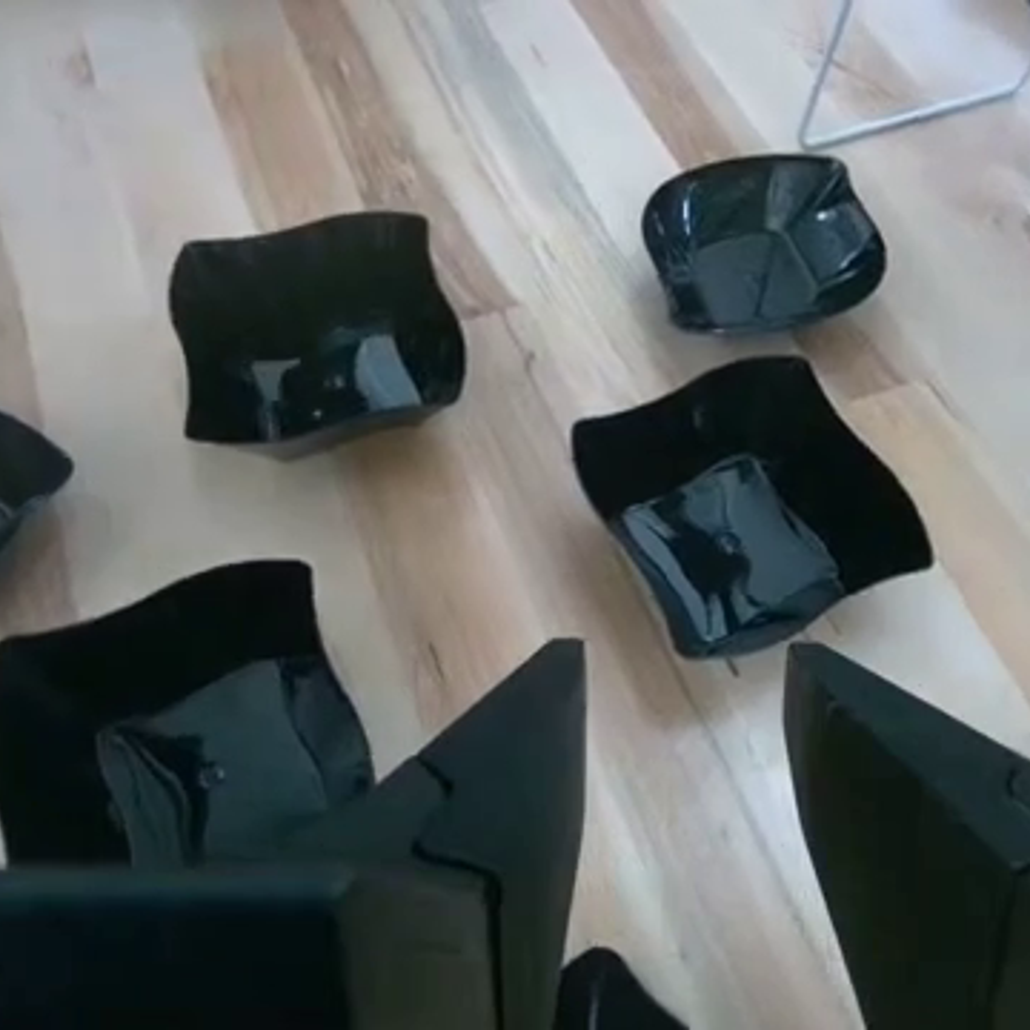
Please say whether the mini shaped plate @ (321,339) is too wide for gripper fingers that open to 0.1 m. Answer yes or no.
no
answer left or right: which way must the mini shaped plate @ (321,339) move to be horizontally centred in the image?
right
